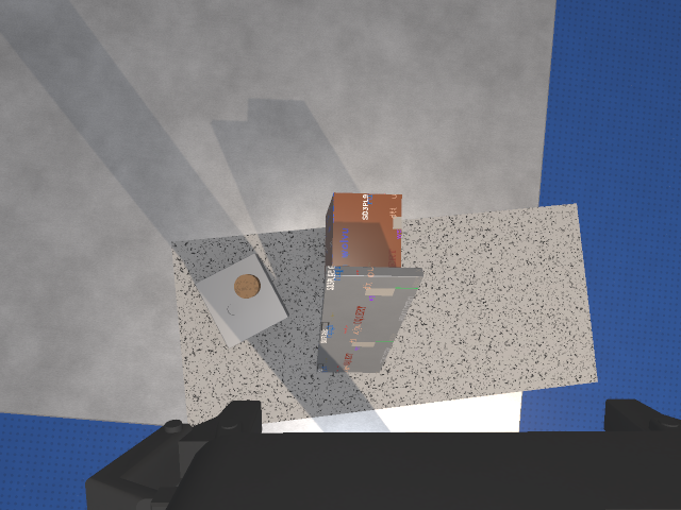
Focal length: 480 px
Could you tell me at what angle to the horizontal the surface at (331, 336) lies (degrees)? 61
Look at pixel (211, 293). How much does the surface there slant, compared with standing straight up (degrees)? 90
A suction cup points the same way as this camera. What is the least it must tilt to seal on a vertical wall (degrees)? 85
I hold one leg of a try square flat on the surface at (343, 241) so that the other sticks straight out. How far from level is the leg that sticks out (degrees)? 90
